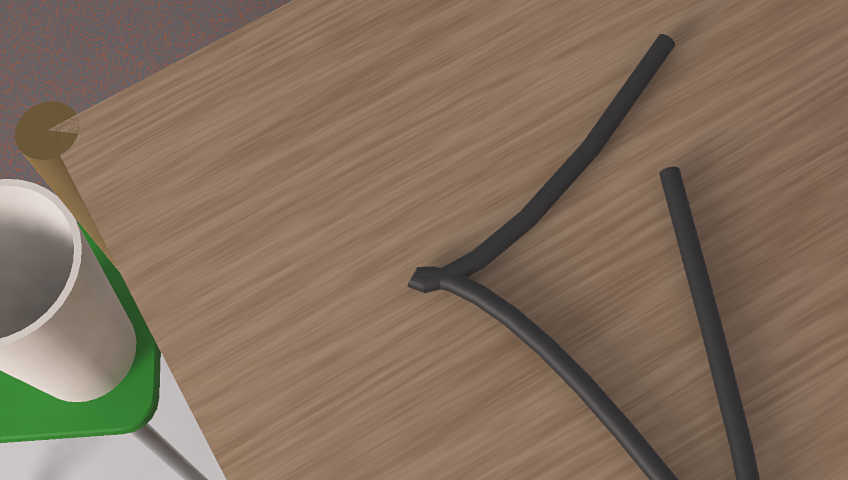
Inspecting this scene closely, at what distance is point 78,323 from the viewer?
517mm

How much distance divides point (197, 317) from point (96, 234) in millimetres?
92

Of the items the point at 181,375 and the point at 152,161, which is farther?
the point at 152,161

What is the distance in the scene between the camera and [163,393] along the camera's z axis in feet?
2.752

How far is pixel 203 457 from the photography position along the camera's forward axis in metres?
0.820

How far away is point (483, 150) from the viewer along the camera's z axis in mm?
370

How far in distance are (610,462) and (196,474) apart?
41.9cm

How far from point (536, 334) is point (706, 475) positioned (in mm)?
56

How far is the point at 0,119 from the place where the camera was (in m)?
1.875

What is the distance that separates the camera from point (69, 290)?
496 mm

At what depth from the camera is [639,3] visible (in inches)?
15.14

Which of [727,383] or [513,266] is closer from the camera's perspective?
[727,383]

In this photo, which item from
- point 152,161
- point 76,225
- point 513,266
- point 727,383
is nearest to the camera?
point 727,383

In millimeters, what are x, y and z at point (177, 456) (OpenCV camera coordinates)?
(-127, 112, 671)

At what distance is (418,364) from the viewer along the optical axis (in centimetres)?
34.6

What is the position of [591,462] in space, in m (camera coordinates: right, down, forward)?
(0.043, 0.057, 0.332)

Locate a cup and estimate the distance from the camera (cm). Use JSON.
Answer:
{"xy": [83, 315], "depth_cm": 51.8}

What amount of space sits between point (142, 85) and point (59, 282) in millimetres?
226
